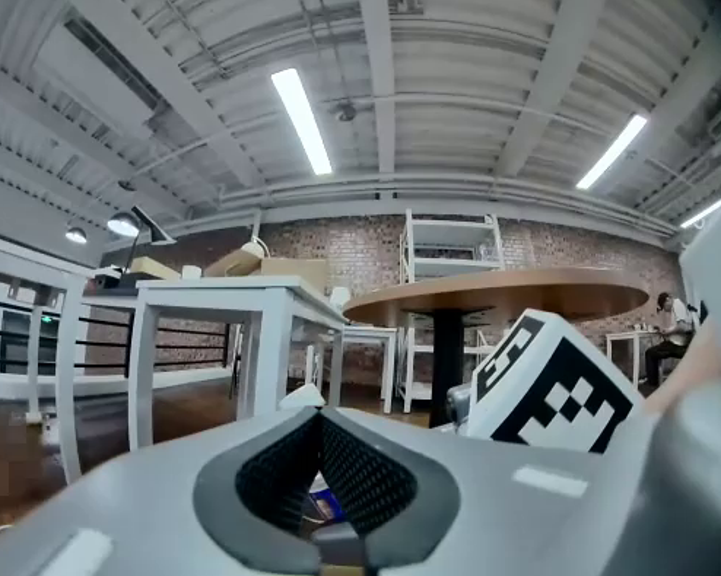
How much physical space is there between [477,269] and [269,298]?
7.886 feet

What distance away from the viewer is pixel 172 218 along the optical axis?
11.786 feet

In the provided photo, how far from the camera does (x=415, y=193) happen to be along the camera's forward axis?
3149 millimetres

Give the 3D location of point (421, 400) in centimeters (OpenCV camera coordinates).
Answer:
(71.5, 124.8, 231.9)

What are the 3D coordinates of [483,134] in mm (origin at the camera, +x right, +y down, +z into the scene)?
(1571, -1860, 2326)

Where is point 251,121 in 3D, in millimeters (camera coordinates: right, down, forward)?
(-1055, -1785, 1825)

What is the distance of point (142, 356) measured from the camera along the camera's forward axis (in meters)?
0.453

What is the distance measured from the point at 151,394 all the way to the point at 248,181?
315.9cm

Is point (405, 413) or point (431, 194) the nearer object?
point (405, 413)

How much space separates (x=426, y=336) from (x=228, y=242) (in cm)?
340.6

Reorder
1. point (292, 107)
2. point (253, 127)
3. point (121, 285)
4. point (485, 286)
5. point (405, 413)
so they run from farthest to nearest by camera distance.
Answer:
point (253, 127)
point (405, 413)
point (292, 107)
point (121, 285)
point (485, 286)

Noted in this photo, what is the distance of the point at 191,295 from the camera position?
0.473 m

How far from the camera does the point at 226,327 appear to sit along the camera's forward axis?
8.726 feet

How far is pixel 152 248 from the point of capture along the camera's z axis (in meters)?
3.493

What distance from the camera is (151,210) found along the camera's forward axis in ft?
10.957

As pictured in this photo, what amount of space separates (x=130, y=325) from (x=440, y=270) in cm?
320.2

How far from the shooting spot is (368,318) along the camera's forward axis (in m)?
0.734

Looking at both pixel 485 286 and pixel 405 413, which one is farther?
pixel 405 413

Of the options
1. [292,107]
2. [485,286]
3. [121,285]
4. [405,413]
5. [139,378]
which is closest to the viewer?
[485,286]

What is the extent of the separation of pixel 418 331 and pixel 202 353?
2983 millimetres

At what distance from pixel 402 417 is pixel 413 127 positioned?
307.5 cm

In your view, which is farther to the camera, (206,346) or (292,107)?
(206,346)

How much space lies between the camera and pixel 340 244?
3.095m
